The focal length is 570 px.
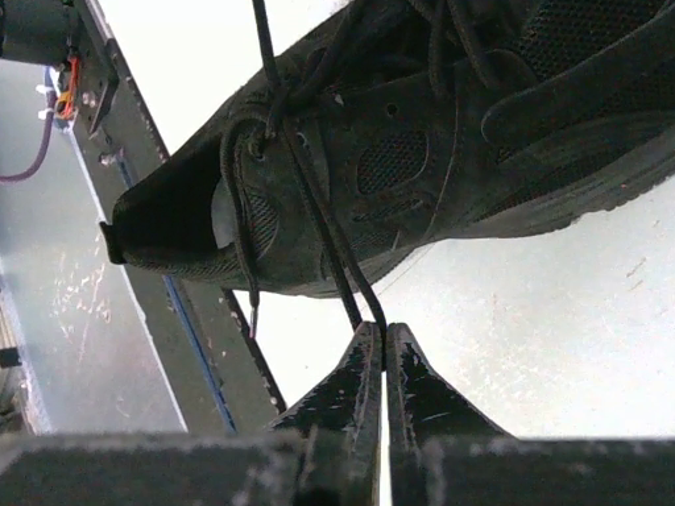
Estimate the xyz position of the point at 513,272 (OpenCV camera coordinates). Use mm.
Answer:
(76, 8, 239)

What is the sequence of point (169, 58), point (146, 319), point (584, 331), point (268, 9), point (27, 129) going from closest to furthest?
point (584, 331) < point (268, 9) < point (169, 58) < point (146, 319) < point (27, 129)

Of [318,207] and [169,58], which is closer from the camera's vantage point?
[318,207]

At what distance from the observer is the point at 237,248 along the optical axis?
0.23 metres

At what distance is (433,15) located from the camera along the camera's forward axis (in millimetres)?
165

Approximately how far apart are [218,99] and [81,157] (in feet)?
0.81

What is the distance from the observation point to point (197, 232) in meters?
0.27

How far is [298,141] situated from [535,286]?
4.60 inches

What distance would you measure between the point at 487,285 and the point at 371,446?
187 mm

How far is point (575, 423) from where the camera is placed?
0.22 meters

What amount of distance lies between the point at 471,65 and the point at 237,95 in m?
0.10

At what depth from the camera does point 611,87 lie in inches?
5.99

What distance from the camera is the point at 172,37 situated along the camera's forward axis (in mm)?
440

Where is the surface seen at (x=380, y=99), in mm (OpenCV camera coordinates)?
(13, -47, 175)

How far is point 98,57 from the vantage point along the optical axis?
520mm

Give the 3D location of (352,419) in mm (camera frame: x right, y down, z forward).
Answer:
(2, 25, 84)

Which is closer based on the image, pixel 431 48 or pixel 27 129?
pixel 431 48

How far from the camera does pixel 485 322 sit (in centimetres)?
25.1

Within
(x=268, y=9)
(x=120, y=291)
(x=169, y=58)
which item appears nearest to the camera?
(x=268, y=9)

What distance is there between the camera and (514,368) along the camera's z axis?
0.794 ft

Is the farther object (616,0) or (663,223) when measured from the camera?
(663,223)

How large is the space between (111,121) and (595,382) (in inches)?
18.28

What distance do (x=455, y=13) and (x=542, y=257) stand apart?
0.366 feet
